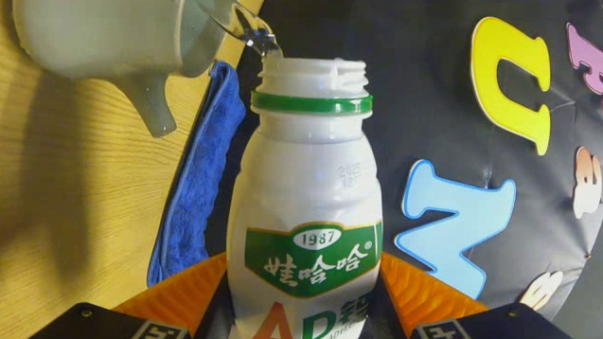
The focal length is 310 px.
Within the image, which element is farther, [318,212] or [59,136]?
[59,136]

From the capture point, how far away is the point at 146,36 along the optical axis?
0.069 m

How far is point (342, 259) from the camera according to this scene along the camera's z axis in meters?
0.089

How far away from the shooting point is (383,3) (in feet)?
1.705

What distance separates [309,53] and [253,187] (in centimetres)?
49.9

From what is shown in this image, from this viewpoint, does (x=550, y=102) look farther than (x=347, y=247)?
Yes

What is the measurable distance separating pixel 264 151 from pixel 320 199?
2.3 centimetres

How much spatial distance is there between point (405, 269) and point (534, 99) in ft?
2.399

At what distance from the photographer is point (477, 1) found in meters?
0.511

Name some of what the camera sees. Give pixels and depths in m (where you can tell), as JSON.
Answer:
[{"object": "blue cloth", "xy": [198, 173], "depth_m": 0.369}, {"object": "water bottle", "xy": [309, 202]}]

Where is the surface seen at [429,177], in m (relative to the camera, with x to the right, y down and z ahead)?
(0.239, 0.024, 0.535)

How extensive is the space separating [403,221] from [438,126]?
0.701 ft

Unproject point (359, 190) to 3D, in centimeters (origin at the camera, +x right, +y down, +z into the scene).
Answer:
(1.7, 0.7, 8.9)

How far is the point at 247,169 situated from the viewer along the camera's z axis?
0.308 ft

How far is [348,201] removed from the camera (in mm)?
87

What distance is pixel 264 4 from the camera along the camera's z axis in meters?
0.503

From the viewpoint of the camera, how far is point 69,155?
13.8cm

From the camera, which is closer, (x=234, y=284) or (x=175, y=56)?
(x=175, y=56)
